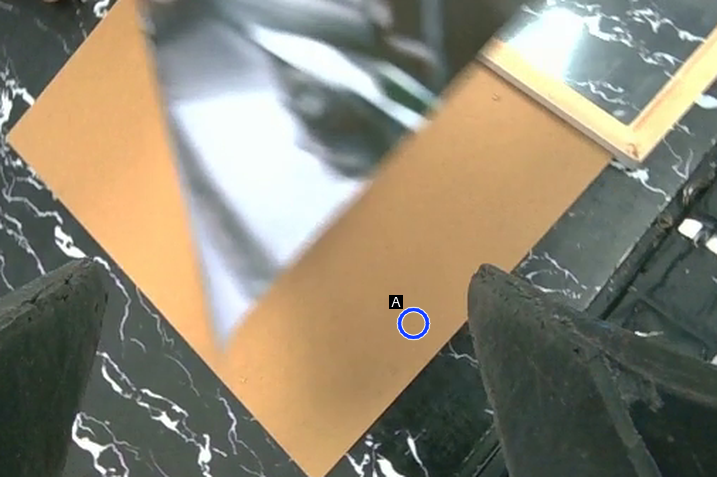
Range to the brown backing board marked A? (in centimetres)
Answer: 42.6
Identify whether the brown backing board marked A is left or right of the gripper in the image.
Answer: right
